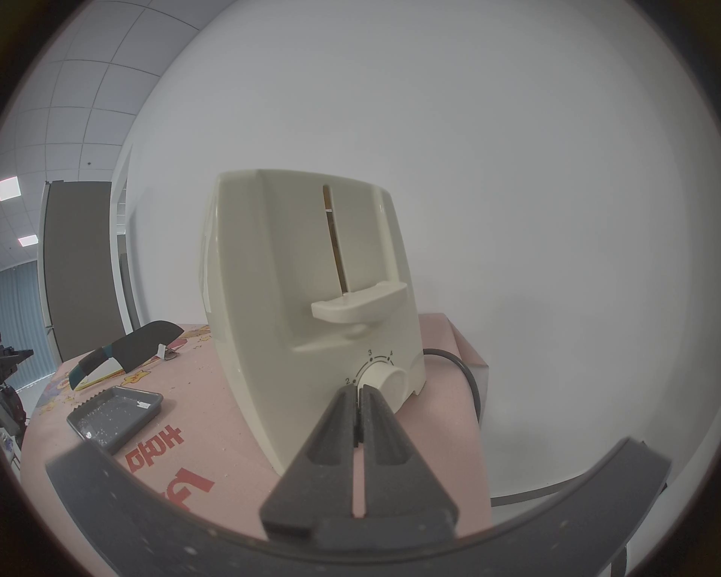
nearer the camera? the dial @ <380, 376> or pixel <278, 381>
Pixel <278, 381>.

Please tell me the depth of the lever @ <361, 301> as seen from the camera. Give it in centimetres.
8.0 cm.

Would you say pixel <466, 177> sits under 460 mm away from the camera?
Yes.

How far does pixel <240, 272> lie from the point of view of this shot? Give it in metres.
0.068 m.

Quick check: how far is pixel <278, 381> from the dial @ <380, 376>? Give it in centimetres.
4.9 cm.

